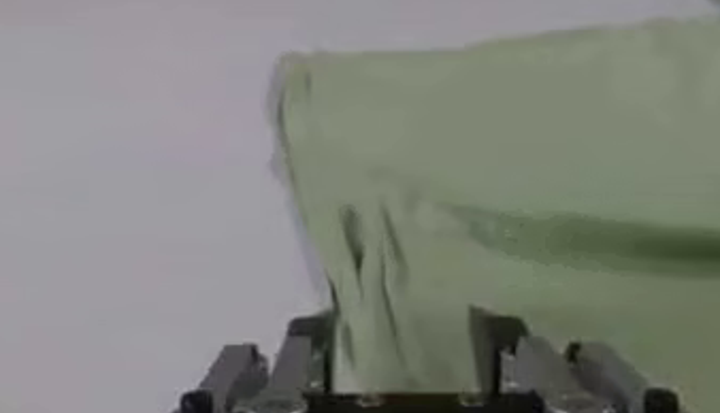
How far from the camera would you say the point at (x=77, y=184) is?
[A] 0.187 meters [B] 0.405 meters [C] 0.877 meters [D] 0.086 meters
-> B
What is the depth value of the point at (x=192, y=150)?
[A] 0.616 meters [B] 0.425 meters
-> B
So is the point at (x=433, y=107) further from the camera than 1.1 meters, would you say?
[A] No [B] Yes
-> A
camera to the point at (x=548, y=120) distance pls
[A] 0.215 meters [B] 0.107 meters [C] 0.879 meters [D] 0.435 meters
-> D
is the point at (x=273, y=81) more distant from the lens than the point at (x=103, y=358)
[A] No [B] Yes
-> B
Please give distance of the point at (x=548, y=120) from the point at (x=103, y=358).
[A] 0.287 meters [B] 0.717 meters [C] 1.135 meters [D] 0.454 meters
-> A
